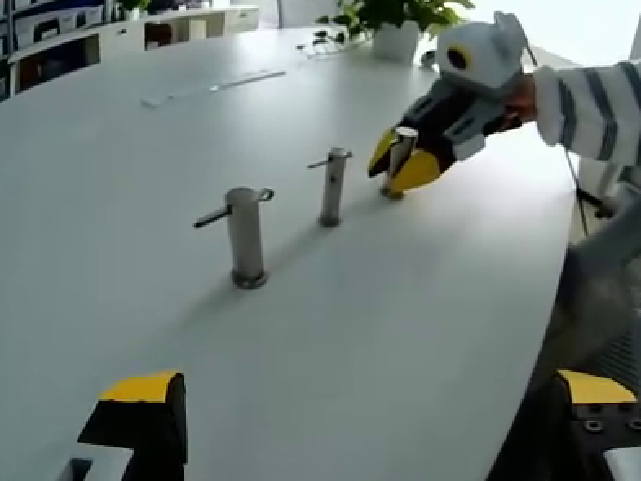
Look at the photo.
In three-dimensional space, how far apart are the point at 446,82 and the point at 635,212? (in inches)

Around 8.8 inches

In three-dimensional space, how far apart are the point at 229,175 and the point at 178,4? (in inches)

Around 144.7 inches

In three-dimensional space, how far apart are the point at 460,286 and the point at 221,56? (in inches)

Around 31.8 inches

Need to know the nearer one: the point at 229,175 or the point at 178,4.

The point at 229,175

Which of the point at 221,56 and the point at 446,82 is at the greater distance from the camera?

The point at 221,56

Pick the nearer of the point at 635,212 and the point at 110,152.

The point at 635,212

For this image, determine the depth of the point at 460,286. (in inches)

Around 9.4 inches

